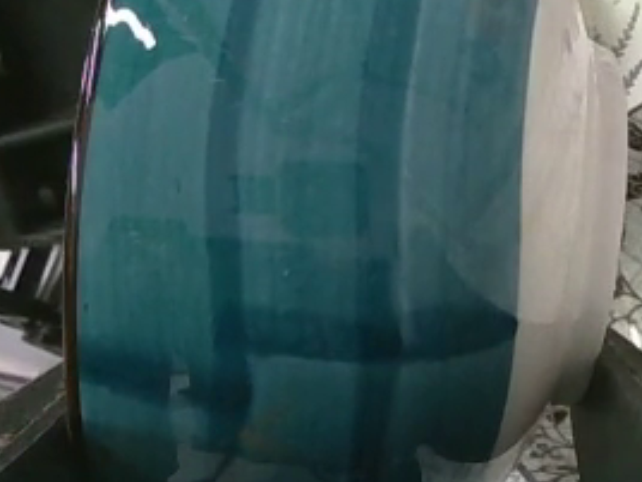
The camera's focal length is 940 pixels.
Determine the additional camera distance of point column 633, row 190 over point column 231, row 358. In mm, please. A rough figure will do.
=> 179 mm more distance.
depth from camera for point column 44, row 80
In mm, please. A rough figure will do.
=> That's 199 mm.
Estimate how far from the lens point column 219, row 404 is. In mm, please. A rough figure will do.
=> 99 mm.
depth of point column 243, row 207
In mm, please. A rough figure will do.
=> About 95 mm from the camera.
